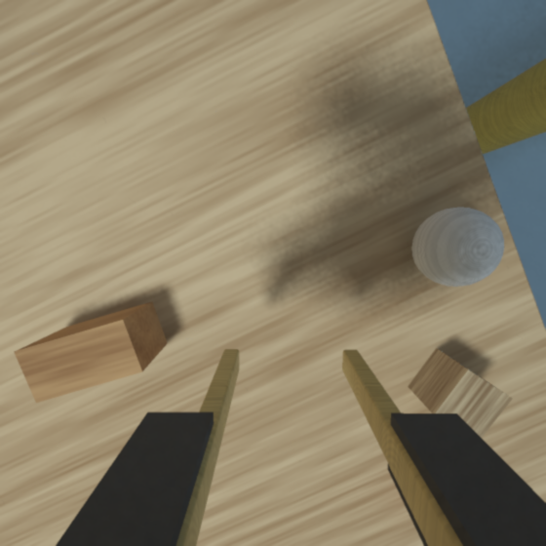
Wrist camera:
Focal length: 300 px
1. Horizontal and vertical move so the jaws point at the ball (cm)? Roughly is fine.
Correction is 8 centimeters right and 4 centimeters up.
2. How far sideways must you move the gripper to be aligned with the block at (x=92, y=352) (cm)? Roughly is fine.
Looks like 9 centimeters left.
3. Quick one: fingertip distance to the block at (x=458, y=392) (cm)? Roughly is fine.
The block at (x=458, y=392) is 10 centimeters away.
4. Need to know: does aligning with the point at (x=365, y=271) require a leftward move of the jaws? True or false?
false
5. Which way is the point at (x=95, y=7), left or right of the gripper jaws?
Confirmed: left.
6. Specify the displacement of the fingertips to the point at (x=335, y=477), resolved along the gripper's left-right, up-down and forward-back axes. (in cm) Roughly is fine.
It needs 3 centimeters right, 10 centimeters down and 6 centimeters forward.
